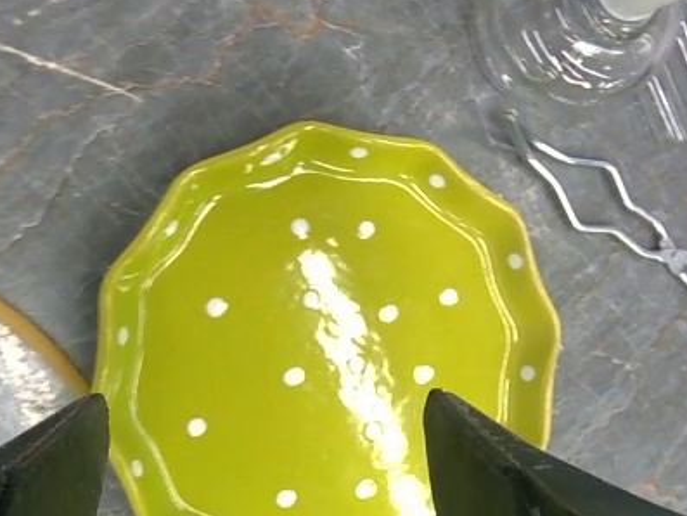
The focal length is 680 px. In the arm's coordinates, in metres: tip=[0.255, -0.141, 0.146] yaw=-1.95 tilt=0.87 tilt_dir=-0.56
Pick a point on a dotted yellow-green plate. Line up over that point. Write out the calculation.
Dotted yellow-green plate: pixel (322, 276)
Spot straight below the gripper: (207, 364)
Offset right in the picture ≈ 0.047 m
Offset up in the picture ≈ 0.035 m
Picture right, in the arm's axes = (cos(yaw), sin(yaw)) = (cos(-1.95), sin(-1.95)) = (-0.370, -0.929)
Picture up, in the arm's axes = (-sin(yaw), cos(yaw)) = (0.929, -0.370)
Move = offset right × picture right + offset up × picture up = 0.047 × (-0.370, -0.929) + 0.035 × (0.929, -0.370) = (0.015, -0.057) m
Goal = tip + move = (0.255, -0.141) + (0.015, -0.057) = (0.270, -0.198) m
Length of the move = √(0.015² + (-0.057)²) = 0.059 m
Lined up to begin with (within 0.02 m)? 0.059 ≥ 0.02, so no
